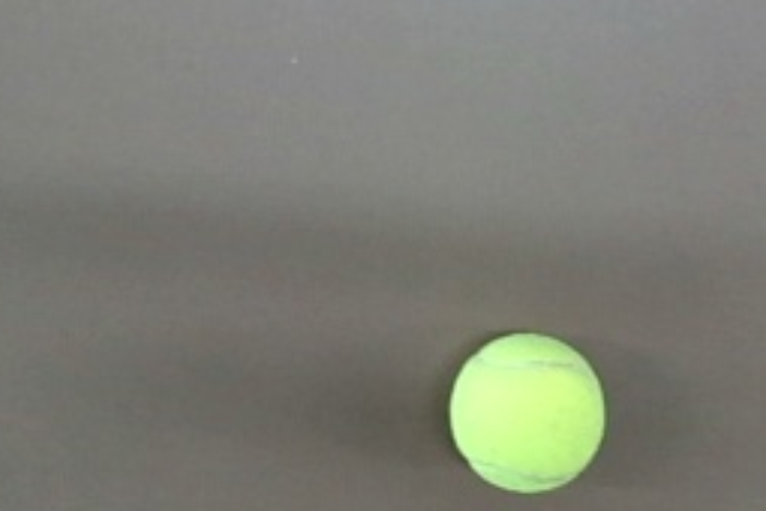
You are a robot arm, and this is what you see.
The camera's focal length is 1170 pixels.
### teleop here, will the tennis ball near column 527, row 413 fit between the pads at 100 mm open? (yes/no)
yes

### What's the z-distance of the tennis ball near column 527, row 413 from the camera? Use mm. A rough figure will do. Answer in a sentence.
The camera is 472 mm from the tennis ball near column 527, row 413.

